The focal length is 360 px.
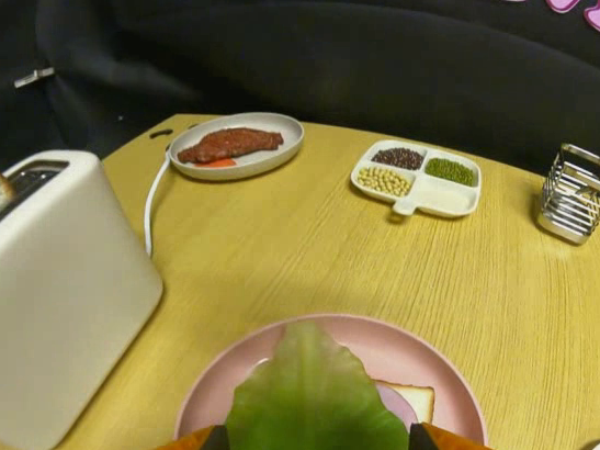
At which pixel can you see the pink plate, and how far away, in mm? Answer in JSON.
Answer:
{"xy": [430, 367], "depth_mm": 219}

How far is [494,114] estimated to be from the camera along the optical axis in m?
0.52

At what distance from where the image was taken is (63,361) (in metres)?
0.19

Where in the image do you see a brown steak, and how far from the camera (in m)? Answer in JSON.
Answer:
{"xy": [230, 146], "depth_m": 0.521}

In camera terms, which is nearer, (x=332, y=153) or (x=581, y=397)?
(x=581, y=397)

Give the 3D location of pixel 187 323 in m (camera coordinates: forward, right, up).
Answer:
(0.287, -0.099, -0.093)

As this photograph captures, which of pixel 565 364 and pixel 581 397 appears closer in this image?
pixel 581 397

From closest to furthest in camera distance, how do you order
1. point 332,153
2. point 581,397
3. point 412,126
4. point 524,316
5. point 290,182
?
point 581,397
point 524,316
point 290,182
point 332,153
point 412,126

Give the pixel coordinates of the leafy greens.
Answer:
[315,432]

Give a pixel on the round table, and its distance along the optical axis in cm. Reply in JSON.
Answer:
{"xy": [512, 323], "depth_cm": 27.5}

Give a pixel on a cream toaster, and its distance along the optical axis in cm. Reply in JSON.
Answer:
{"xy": [35, 306], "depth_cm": 16.8}

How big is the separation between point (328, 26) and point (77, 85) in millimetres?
644

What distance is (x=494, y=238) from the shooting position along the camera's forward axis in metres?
0.37

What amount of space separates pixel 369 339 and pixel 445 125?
19.15 inches

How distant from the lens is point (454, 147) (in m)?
0.59

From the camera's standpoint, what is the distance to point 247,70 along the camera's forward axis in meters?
0.65

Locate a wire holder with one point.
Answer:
(578, 194)

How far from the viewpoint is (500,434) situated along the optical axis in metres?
0.19

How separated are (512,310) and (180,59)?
78.1 centimetres

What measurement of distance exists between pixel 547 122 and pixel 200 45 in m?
0.66

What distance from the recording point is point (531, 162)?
0.54 meters

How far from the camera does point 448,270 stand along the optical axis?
1.089 feet

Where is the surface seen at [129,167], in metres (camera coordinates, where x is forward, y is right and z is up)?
(0.560, -0.286, 0.124)
